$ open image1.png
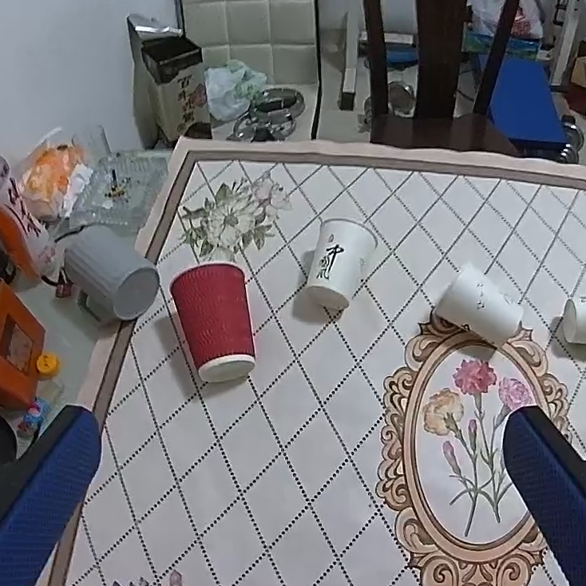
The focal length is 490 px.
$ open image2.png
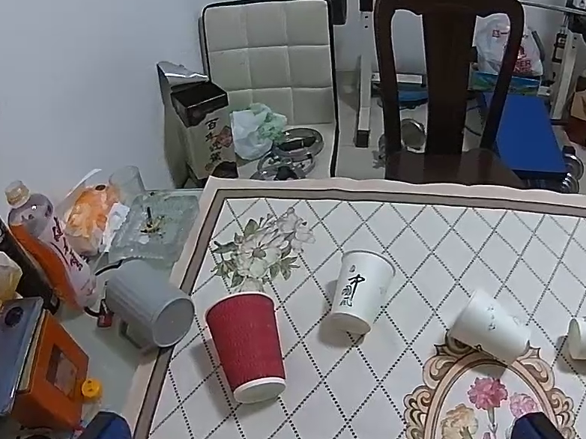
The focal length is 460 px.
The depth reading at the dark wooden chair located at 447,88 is 119.2 cm.
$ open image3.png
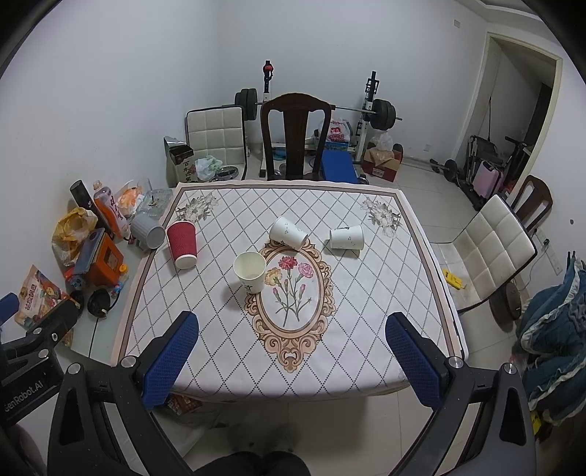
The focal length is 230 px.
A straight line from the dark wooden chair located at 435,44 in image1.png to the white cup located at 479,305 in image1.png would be 92.0 cm long.
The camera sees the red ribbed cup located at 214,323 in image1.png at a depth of 49.6 cm.
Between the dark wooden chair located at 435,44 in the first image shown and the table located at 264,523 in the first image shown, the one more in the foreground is the table.
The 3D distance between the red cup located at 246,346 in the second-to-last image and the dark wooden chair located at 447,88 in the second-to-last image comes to 102.6 cm.
